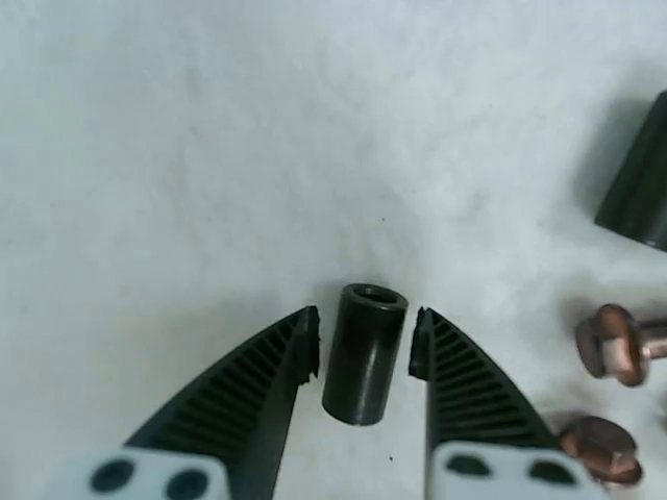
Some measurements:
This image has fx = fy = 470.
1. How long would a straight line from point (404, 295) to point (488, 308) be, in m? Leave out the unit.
0.025
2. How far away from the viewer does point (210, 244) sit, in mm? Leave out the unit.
145
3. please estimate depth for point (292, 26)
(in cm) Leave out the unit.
12.9
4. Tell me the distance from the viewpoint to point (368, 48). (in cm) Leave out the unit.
12.8
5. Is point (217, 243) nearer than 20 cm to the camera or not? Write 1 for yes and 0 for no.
1
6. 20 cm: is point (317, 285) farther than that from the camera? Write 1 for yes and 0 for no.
0
